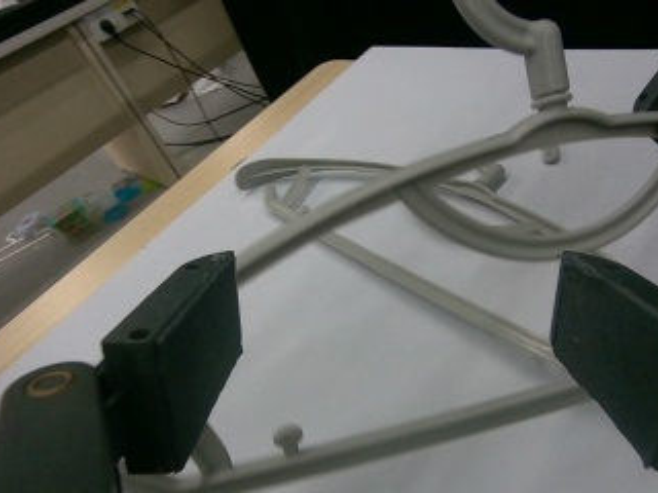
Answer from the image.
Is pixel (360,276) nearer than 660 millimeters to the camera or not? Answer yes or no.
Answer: Yes
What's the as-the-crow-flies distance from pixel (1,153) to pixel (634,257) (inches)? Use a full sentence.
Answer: Pixel (1,153) and pixel (634,257) are 62.5 inches apart.
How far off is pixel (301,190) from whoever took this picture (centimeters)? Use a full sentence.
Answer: Along the camera's viewing axis, pixel (301,190) is 41.3 centimeters out.
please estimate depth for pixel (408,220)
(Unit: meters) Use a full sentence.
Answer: Pixel (408,220) has a depth from the camera of 0.349 meters.
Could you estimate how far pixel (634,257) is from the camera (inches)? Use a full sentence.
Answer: Looking through the camera, pixel (634,257) is about 10.4 inches away.
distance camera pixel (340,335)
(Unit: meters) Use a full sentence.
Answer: The distance from the camera to pixel (340,335) is 0.294 meters.
